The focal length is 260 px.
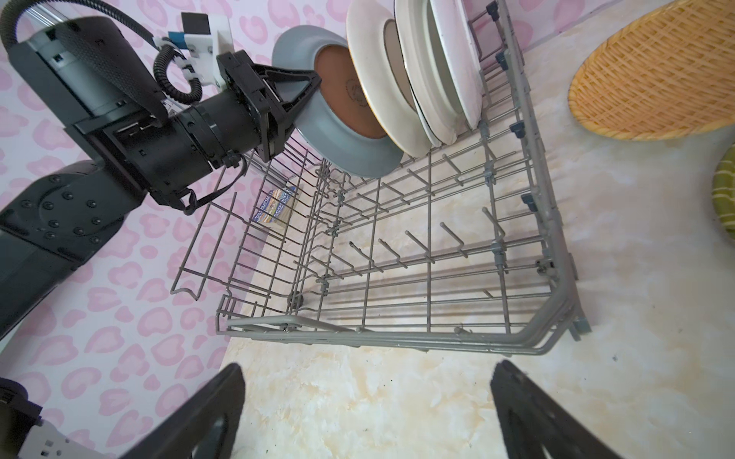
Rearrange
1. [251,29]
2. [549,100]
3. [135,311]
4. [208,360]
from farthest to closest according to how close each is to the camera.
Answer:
1. [208,360]
2. [135,311]
3. [251,29]
4. [549,100]

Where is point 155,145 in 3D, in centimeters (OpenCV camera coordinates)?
(-18.3, -7.0, 22.4)

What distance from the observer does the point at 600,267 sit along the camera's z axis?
25.5 cm

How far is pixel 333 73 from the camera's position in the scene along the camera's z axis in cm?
32.9

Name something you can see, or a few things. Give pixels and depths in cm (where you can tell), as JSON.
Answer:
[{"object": "grey wire dish rack", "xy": [398, 338]}, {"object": "round grey-blue plate", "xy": [338, 146], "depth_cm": 31.7}]

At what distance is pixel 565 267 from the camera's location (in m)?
0.144

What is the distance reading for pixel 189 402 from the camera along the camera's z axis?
0.077 metres

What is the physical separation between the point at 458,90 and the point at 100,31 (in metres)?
0.314

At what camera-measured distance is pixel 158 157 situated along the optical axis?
8.90 inches

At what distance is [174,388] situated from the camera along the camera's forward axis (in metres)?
0.670

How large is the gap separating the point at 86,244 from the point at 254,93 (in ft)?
0.614

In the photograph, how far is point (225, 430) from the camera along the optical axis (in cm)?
8.9

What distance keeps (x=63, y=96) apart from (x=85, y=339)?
63.6 centimetres

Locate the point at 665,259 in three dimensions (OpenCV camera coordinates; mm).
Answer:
(267, 24, 228)

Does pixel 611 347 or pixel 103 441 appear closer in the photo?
pixel 611 347

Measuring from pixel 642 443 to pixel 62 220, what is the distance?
0.478m

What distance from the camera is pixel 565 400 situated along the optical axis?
232mm

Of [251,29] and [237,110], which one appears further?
[251,29]
